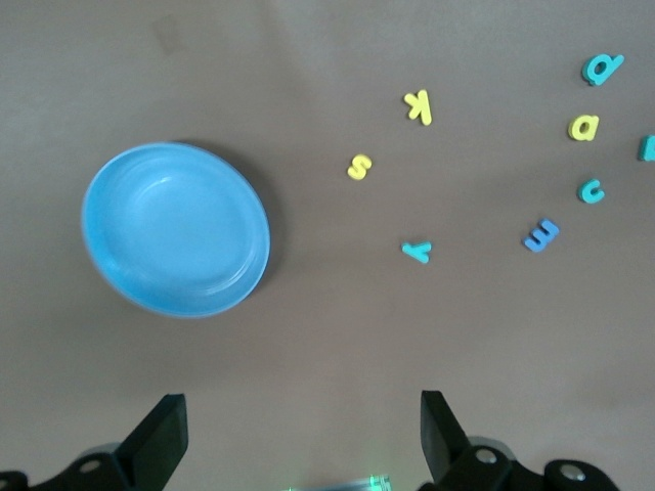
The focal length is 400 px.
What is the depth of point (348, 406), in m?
0.551
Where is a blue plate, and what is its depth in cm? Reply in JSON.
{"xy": [176, 232], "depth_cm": 44.1}
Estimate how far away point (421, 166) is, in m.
0.422
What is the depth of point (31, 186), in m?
0.425
